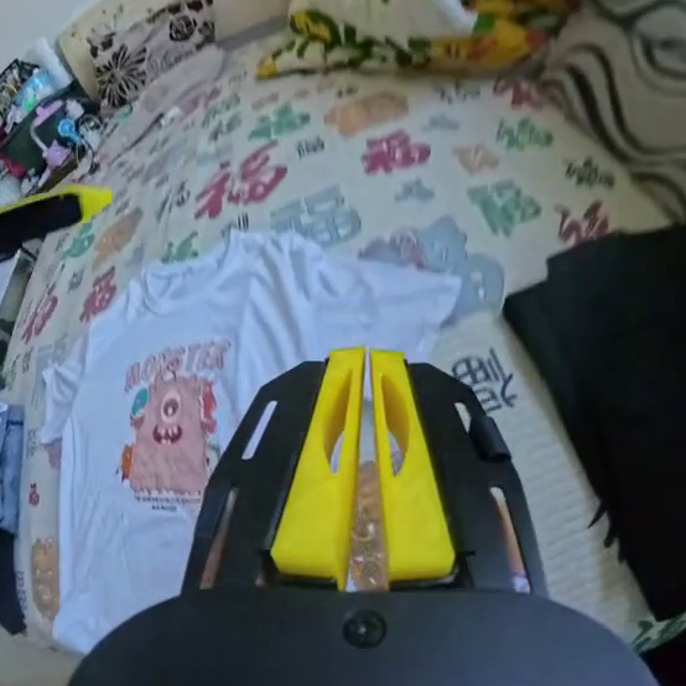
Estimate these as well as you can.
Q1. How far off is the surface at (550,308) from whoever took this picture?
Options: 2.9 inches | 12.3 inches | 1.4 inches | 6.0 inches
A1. 12.3 inches

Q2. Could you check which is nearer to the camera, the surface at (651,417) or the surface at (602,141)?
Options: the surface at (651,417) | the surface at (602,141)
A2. the surface at (651,417)

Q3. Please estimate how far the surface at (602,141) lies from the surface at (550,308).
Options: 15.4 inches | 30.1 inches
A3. 15.4 inches

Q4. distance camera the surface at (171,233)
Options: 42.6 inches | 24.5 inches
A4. 24.5 inches

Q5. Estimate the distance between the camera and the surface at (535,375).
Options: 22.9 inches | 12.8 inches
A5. 12.8 inches

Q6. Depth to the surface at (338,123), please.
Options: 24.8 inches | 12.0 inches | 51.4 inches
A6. 24.8 inches

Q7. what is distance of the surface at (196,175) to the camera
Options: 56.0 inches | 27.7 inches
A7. 27.7 inches

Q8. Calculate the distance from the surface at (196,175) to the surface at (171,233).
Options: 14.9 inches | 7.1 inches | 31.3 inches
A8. 7.1 inches

